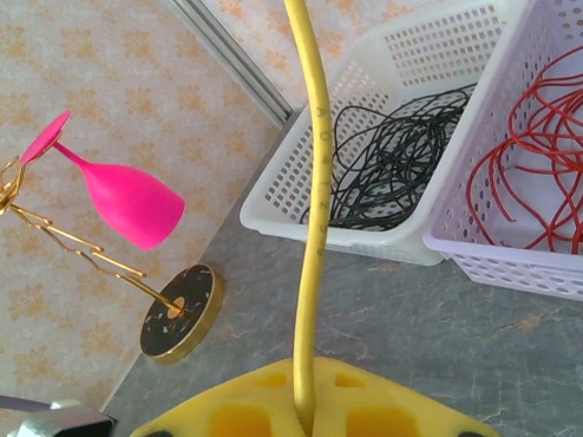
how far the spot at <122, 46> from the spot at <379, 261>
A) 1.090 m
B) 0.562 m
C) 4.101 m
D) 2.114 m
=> B) 0.562 m
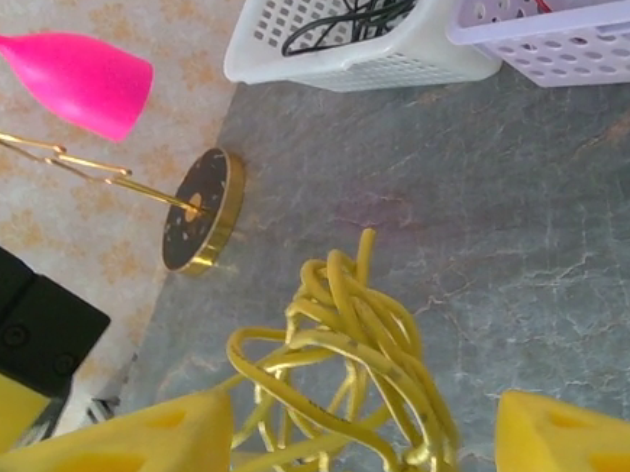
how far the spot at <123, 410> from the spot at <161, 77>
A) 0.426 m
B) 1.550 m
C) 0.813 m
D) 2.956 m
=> A) 0.426 m
